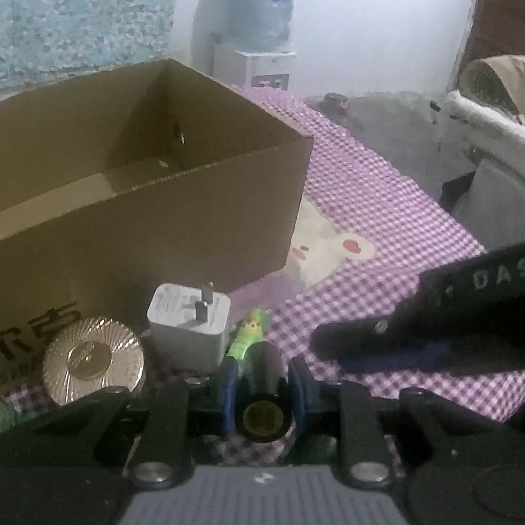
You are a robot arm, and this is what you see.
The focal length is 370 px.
From where the picture was taken, the cardboard box is about 31.9 centimeters away.
The width across the white charger works out to 4.4 centimeters.
The segment joining the white charger at (x=189, y=320) and the cardboard box at (x=25, y=197) has a length of 26.3 centimeters.
In camera coordinates, the gold-lidded jar has a depth of 18.2 centimeters.
